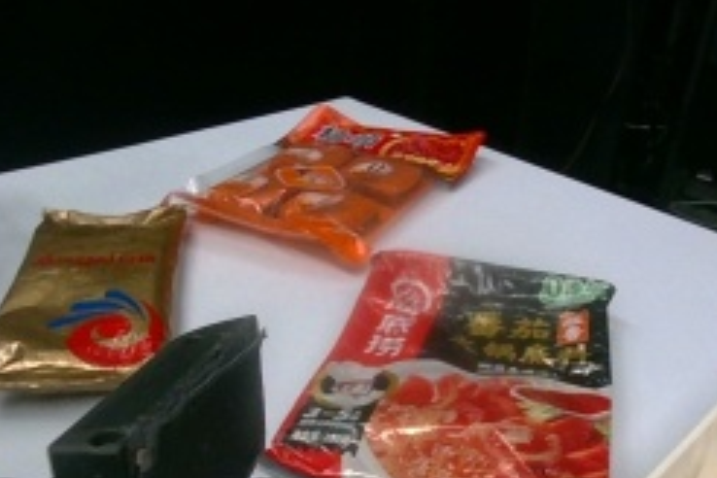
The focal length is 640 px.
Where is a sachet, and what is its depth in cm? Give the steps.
Position in the image: (470, 400)
Opposite edges: (315, 374), (611, 423)
Apparent size = sqrt((611 - 315)**2 + (423 - 374)**2) = 300 px
Actual size ~ 13.8 cm
Distance from the camera = focal length * actual size / apparent size = 640 * 13.8 / 300 = 29.4 cm
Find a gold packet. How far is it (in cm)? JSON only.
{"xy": [85, 313], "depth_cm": 33.2}
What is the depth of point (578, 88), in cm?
154.6
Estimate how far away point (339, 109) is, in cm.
71.8
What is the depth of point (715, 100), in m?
2.090
